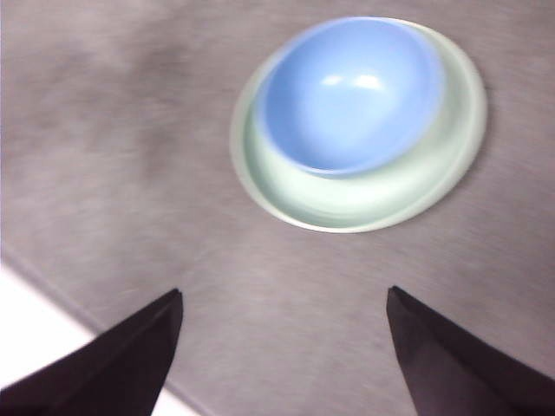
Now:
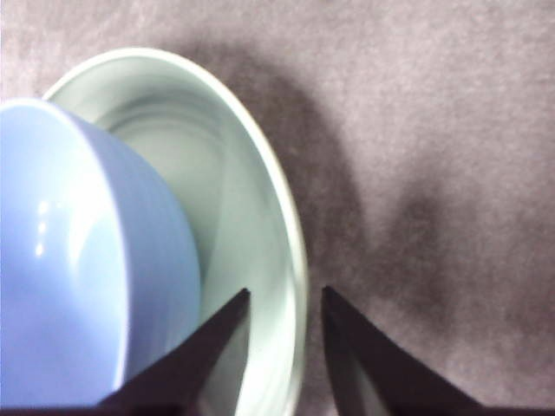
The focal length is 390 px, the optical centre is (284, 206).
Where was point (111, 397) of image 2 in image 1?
on the gripper
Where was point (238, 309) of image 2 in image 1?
on the gripper
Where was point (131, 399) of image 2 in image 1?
on the gripper
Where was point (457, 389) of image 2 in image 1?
on the gripper
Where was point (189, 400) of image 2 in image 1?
on the gripper
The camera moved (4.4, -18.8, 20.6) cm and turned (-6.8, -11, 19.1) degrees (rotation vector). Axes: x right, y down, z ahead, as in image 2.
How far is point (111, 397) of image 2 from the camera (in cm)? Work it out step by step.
Match in image 1: it moves with the camera, so can't triangulate
Estimated depth ≈ 7.0 cm
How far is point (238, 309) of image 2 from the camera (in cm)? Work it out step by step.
Match in image 1: it moves with the camera, so can't triangulate
Estimated depth ≈ 10.5 cm
